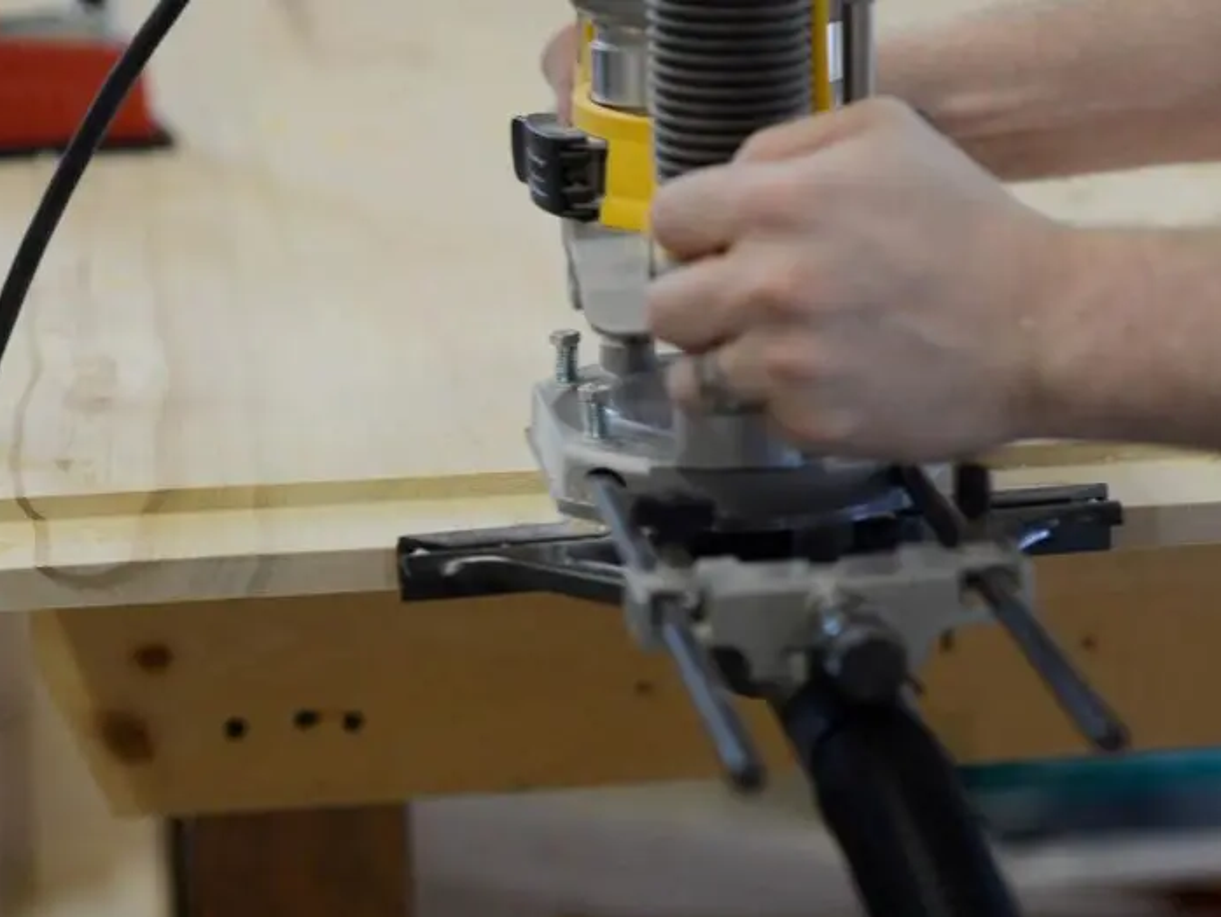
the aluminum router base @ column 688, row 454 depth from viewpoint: 1060 mm
